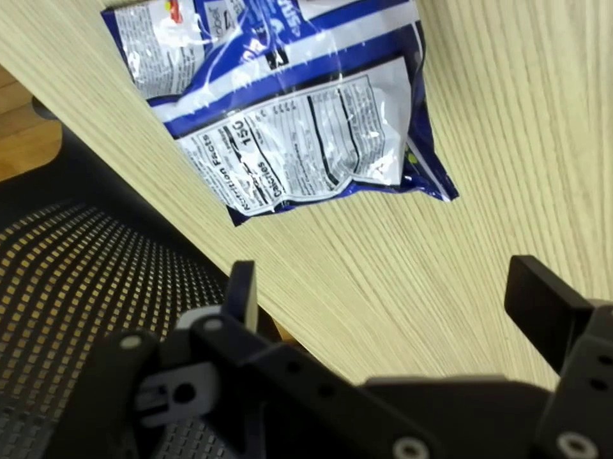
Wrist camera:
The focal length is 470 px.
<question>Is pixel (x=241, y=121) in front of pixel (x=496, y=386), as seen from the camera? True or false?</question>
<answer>False.</answer>
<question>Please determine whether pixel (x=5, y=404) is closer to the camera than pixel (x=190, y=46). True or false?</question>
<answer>False.</answer>
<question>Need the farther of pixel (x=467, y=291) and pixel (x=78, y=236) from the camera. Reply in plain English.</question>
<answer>Given pixel (x=467, y=291) and pixel (x=78, y=236), the farther one from the lens is pixel (x=78, y=236).</answer>
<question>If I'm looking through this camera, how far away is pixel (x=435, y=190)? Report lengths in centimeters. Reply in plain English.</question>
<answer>The distance from the camera to pixel (x=435, y=190) is 20.4 cm.</answer>
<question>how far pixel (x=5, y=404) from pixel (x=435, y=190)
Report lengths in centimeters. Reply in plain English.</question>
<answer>Straight-line distance, pixel (x=5, y=404) to pixel (x=435, y=190): 50.4 cm.</answer>
